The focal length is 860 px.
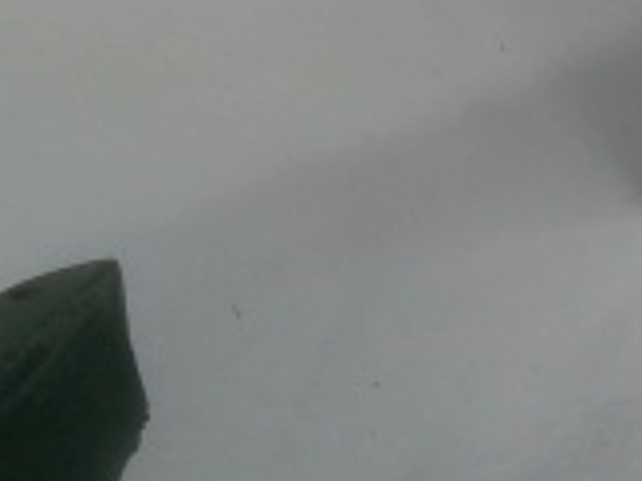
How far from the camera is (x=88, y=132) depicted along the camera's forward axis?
0.21m

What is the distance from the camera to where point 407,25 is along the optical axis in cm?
23.8

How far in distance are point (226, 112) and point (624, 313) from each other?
0.11m

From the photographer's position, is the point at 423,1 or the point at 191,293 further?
the point at 423,1

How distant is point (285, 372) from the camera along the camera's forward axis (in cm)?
16.1

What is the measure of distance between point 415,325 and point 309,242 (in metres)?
0.03

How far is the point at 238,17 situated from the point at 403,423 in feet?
0.44

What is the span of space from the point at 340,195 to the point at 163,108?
0.05m

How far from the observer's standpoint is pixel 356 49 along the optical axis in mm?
230

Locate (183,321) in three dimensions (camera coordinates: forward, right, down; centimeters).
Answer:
(17.1, -2.6, 1.6)

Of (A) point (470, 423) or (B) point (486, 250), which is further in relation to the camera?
(B) point (486, 250)

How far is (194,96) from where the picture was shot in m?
0.22

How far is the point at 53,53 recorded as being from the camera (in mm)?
232

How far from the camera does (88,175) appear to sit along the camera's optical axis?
0.656 feet

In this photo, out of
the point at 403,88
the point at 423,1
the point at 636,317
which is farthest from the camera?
the point at 423,1

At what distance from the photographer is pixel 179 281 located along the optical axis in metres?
0.18

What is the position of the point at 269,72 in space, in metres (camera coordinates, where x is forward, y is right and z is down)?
(0.225, -0.013, -0.043)

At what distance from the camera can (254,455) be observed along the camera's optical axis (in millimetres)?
150

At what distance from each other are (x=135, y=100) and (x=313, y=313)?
0.08 m

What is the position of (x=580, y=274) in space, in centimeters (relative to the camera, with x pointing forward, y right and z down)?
(17.5, 5.5, 0.7)

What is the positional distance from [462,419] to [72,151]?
11.1cm

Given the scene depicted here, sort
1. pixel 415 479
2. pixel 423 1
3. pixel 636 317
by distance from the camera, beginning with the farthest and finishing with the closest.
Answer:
1. pixel 423 1
2. pixel 636 317
3. pixel 415 479
